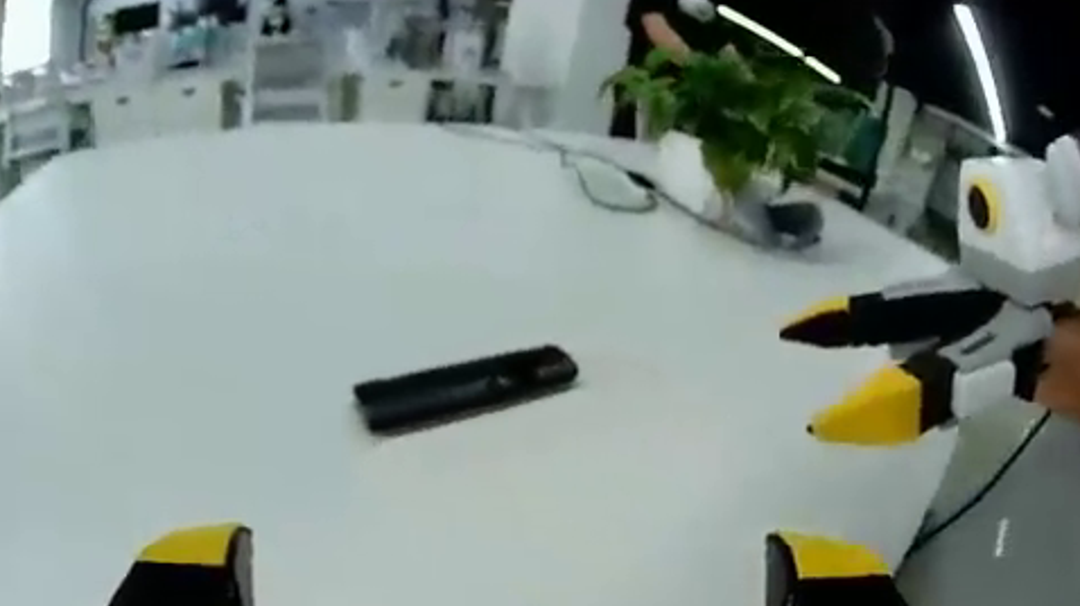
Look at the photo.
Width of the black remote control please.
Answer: Probably around 35 millimetres.
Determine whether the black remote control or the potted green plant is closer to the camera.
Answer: The black remote control is in front.
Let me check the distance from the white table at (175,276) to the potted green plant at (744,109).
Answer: Just about 751 millimetres.
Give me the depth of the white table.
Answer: Close to 360 millimetres.
